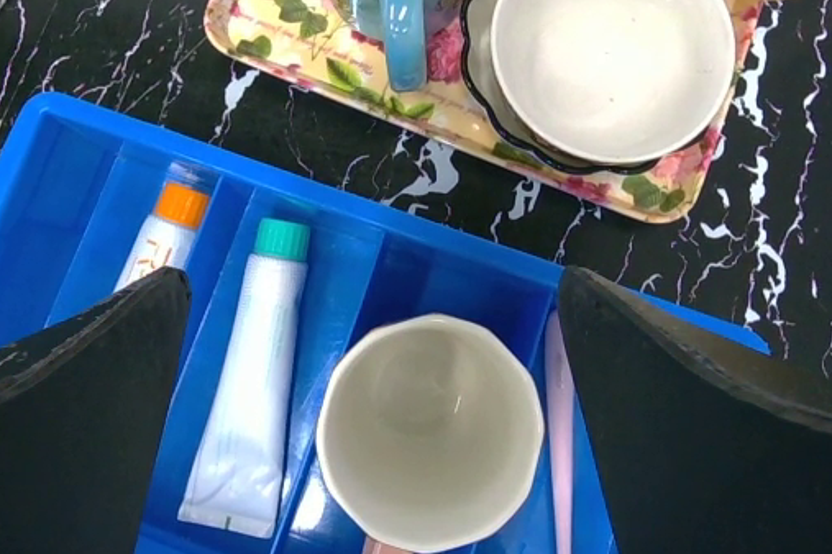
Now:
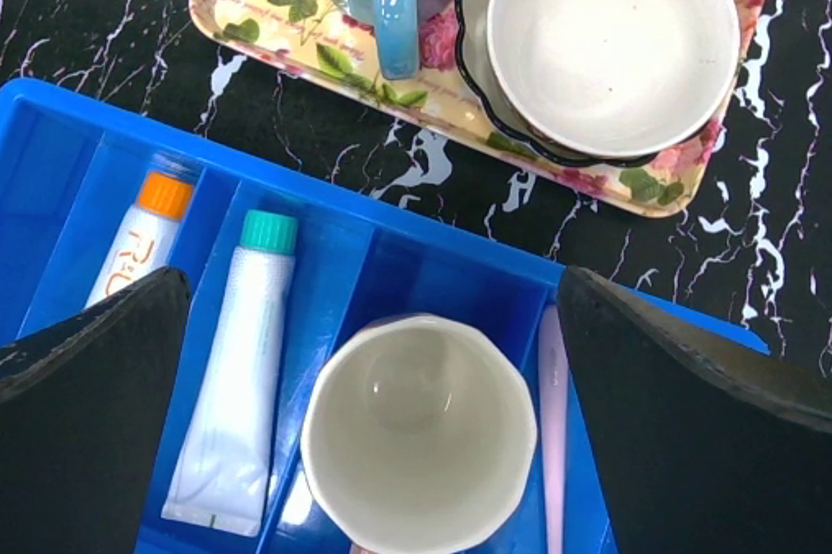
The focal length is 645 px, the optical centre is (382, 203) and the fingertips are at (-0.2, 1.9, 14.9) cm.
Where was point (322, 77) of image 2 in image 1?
[332, 91]
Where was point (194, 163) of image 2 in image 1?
[210, 172]
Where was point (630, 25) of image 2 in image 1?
[630, 37]
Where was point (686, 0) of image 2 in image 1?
[683, 13]
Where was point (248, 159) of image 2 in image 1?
[262, 168]
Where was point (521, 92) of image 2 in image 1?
[525, 103]
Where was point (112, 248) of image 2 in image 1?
[130, 256]
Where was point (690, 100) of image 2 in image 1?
[688, 109]
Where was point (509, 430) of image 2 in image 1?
[517, 429]
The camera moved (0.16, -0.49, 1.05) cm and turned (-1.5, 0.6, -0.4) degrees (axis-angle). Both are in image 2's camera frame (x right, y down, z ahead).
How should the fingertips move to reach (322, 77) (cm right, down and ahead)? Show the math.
Same point in image 1: (332, 91)
Lens distortion: small
Without the rotation = (332, 91) rotated by (1.5, -0.6, 0.4) degrees = (326, 73)
Parallax in x = 326 - 322 = 4 px, too small to triangulate
Depth by eye: about 35.1 cm
Right of the camera = (x - centre x) * depth / focal length = (322 - 382) * 35.1 / 645 = -3.3 cm
Down from the camera = (y - centre y) * depth / focal length = (77 - 203) * 35.1 / 645 = -6.9 cm
From the fingertips = (right, down, depth) - fingertips = (-3.3, -6.9, 35.1) - (-0.2, 1.9, 14.9) = (-3.1, -8.8, 20.2) cm
Would the fingertips close on that exact spot? no
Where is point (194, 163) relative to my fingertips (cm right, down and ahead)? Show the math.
Same point in image 1: (210, 172)
Lens distortion: small
Without the rotation = (210, 172) rotated by (1.5, -0.6, 0.4) degrees = (203, 154)
Parallax in x = 203 - 194 = 9 px, too small to triangulate
Depth by eye: about 27.8 cm
Right of the camera = (x - centre x) * depth / focal length = (194 - 382) * 27.8 / 645 = -8.1 cm
Down from the camera = (y - centre y) * depth / focal length = (163 - 203) * 27.8 / 645 = -1.7 cm
From the fingertips = (right, down, depth) - fingertips = (-8.1, -1.7, 27.8) - (-0.2, 1.9, 14.9) = (-7.9, -3.6, 12.9) cm
Would the fingertips close on that exact spot? no
